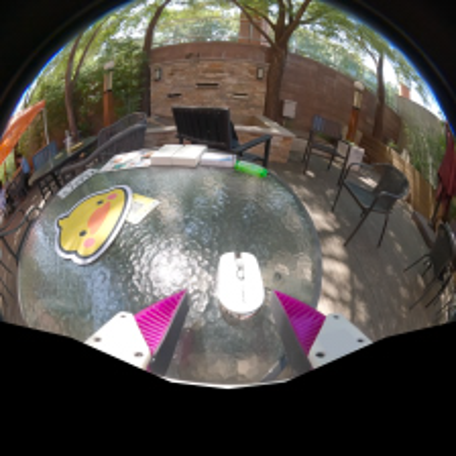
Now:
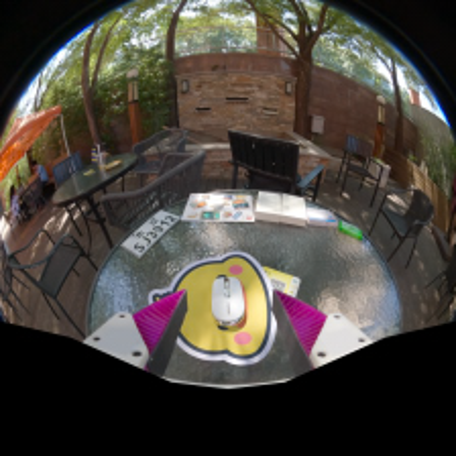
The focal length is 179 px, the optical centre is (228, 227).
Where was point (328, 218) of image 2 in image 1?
[224, 158]
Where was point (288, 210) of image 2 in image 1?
[181, 153]
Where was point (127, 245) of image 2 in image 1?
[59, 193]
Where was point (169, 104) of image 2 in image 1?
[142, 92]
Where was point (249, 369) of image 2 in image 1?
[84, 267]
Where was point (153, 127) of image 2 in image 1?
[125, 113]
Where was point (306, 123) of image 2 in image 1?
[277, 107]
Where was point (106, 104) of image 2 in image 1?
[84, 95]
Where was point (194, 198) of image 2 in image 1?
[115, 157]
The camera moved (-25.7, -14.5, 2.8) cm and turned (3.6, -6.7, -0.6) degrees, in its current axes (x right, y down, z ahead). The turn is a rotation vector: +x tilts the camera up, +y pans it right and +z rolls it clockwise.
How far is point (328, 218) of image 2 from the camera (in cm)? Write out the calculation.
Match in image 1: (224, 158)
Lens distortion: too large to triangulate
Depth ≈ 48.8 cm
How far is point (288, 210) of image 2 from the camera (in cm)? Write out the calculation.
Match in image 1: (181, 153)
Lens distortion: too large to triangulate
Depth ≈ 49.8 cm
